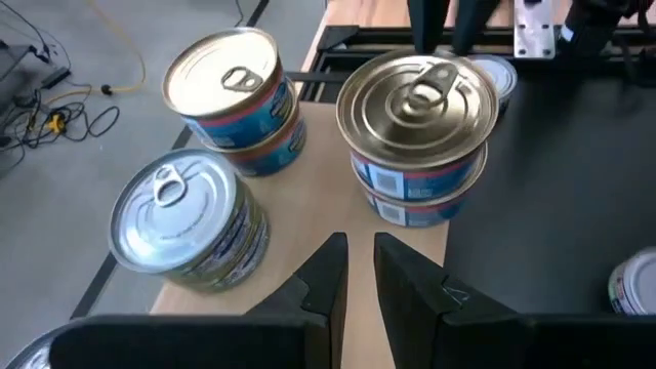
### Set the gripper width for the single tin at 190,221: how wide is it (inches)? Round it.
4 inches

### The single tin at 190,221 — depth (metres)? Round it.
0.20 metres

